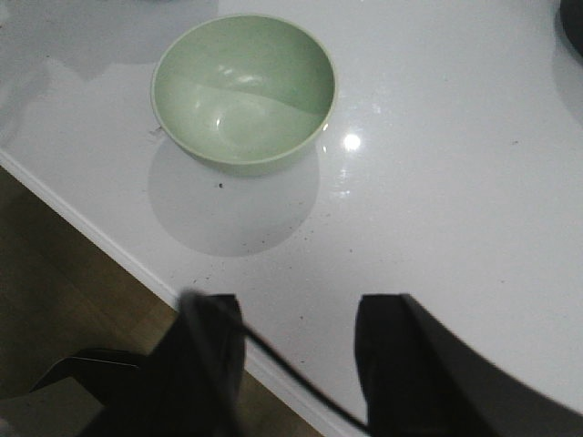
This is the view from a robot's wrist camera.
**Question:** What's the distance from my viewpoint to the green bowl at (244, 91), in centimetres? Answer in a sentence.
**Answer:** The z-distance from the camera to the green bowl at (244, 91) is 37.4cm.

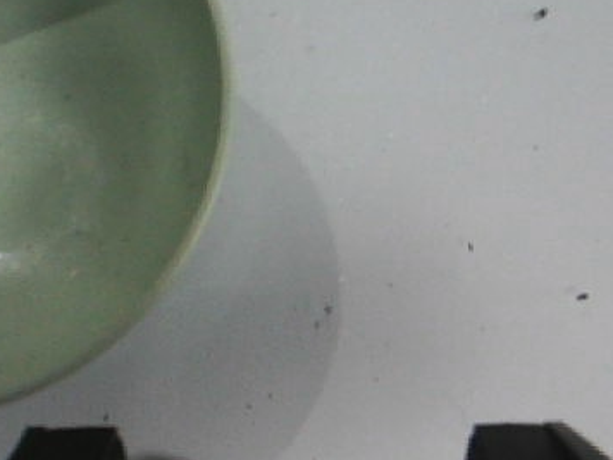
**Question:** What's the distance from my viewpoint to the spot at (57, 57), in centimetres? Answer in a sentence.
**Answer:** The z-distance from the camera to the spot at (57, 57) is 25.1cm.

